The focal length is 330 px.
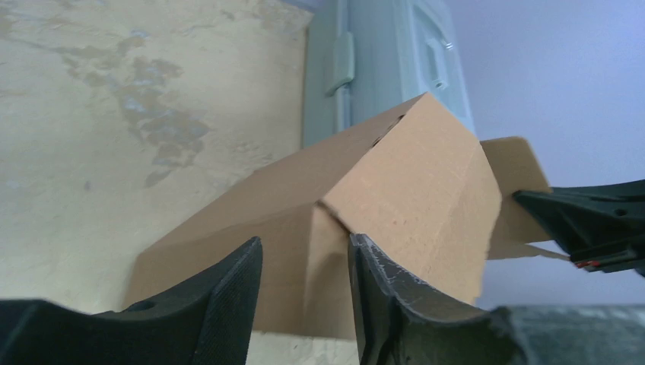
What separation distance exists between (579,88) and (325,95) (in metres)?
0.47

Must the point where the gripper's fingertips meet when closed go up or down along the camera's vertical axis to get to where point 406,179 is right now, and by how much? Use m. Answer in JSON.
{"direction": "up", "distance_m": 0.028}

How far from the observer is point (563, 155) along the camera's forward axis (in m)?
0.62

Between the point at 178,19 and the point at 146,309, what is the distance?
19.30 inches

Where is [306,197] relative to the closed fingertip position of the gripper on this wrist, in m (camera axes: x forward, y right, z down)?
(0.019, -0.003, -0.018)

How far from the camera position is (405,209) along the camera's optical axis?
186 millimetres

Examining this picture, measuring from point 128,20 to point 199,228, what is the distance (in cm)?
31.4

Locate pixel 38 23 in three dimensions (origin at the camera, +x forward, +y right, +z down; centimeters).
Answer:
(33.3, -29.7, -16.7)

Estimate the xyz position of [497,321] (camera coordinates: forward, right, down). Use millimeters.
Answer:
(36, 19, 15)

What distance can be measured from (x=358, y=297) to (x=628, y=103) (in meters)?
0.68

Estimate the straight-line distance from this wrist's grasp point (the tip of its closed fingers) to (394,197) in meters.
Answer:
0.06

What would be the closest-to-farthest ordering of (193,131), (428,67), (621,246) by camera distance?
(621,246) < (193,131) < (428,67)

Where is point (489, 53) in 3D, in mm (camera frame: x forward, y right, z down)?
(689, 344, -280)

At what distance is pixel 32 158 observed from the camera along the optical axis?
0.30 m

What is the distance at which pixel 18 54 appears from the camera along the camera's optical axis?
315 mm

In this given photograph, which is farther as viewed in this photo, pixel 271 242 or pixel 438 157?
pixel 438 157

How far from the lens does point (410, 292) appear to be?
0.08m

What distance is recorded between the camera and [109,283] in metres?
0.31

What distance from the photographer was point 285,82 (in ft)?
1.85

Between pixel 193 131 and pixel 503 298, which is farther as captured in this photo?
pixel 503 298

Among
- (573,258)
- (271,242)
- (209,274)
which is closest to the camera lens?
(209,274)

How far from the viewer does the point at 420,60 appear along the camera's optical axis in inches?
17.58

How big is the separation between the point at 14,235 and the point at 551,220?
19.36 inches

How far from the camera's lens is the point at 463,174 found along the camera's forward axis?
241 millimetres

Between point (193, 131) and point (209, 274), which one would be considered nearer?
point (209, 274)

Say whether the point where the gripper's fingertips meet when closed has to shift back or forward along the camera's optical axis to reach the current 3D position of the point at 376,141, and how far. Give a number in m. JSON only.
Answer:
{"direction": "forward", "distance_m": 0.056}

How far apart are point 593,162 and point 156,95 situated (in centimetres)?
72.2
